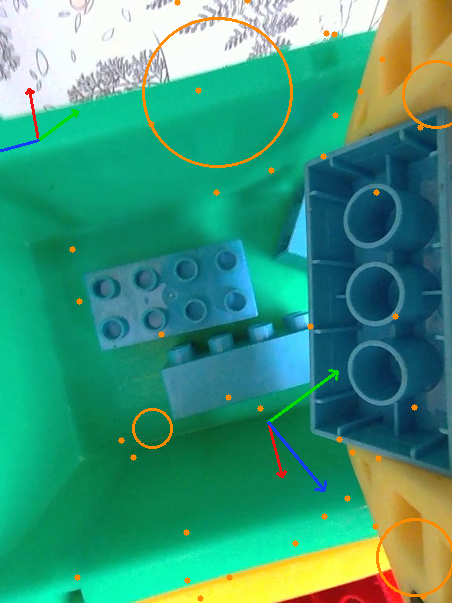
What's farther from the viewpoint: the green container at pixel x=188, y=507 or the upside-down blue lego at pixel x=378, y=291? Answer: green container
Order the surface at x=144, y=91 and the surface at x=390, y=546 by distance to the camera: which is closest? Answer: surface at x=390, y=546
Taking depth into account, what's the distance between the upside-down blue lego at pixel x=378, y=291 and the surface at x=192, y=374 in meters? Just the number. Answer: 0.075
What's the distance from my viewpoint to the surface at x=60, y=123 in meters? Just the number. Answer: 0.093
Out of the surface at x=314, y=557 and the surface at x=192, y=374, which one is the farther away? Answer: surface at x=192, y=374
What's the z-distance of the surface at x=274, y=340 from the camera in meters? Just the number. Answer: 0.136
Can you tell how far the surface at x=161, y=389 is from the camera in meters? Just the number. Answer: 0.160
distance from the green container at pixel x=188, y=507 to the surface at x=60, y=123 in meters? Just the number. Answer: 0.113
